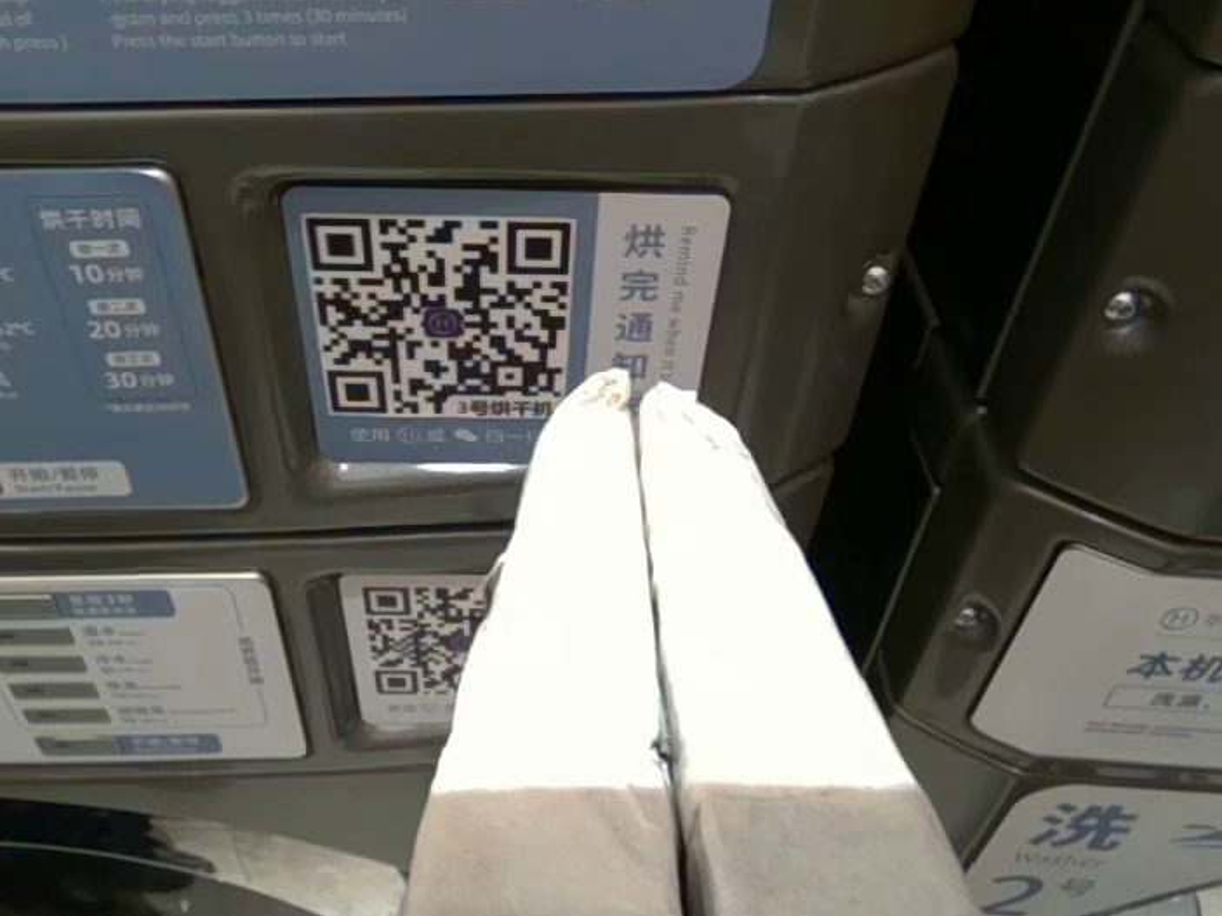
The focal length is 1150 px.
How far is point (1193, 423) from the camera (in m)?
0.303
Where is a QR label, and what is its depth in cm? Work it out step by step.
Pixel: (438, 289)
Edge pixels: (314, 314), (571, 317)
Apparent size = √((571 − 314)² + (317 − 314)²) = 257 px
Real size ≈ 6.0 cm
Depth = focal length × real size ÷ apparent size = 1150 × 6.0 ÷ 257 = 26.8 cm
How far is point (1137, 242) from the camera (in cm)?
28.4
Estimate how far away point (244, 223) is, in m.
0.246
